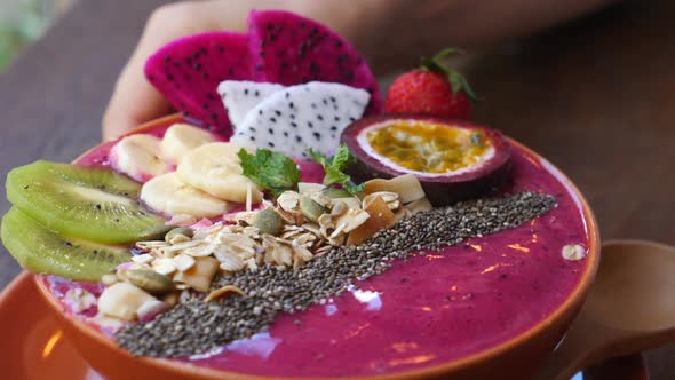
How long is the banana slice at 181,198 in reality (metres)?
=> About 0.028 m.
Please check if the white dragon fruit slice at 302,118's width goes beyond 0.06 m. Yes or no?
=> no
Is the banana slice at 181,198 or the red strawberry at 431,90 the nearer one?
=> The banana slice is the nearer one.
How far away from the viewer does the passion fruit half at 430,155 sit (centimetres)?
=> It's 40.0 cm away.
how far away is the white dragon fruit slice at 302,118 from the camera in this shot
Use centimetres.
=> Estimated at 41.7 cm.
